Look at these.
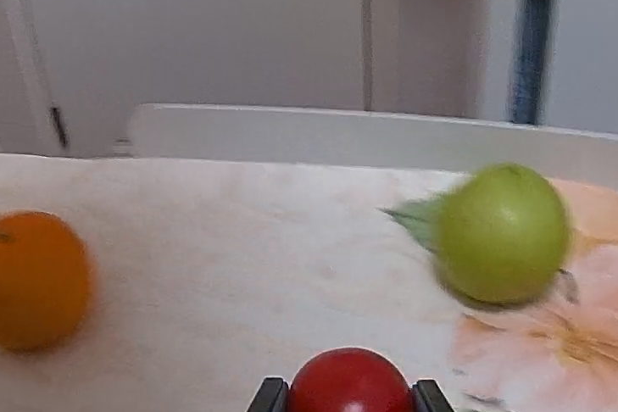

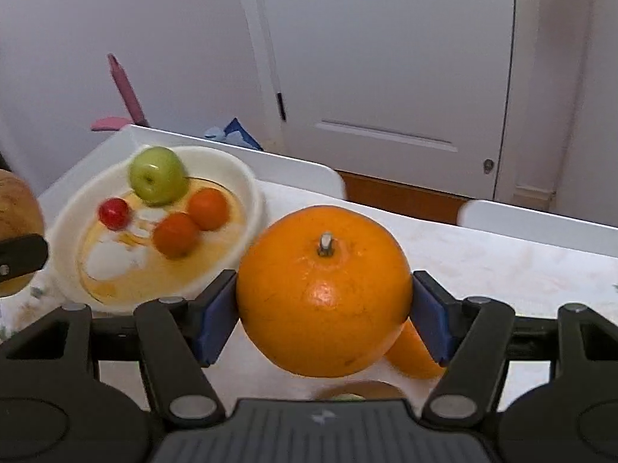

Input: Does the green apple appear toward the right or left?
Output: Left
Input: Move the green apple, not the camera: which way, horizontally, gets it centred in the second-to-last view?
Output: Left
